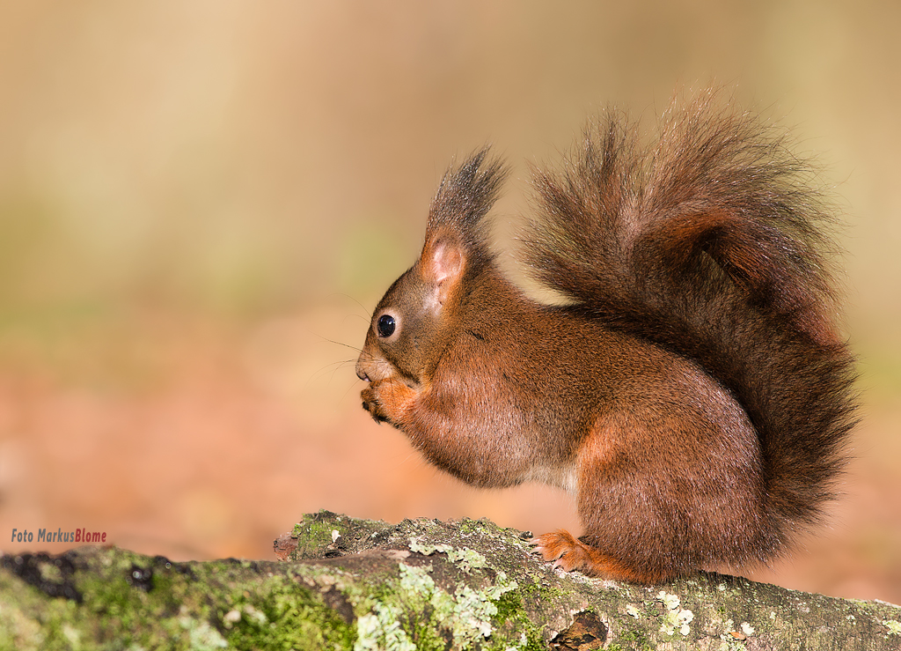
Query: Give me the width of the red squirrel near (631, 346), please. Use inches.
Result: About 7.7 inches, judging by the image.
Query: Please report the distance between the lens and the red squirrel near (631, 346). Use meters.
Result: I'd estimate 0.401 meters.
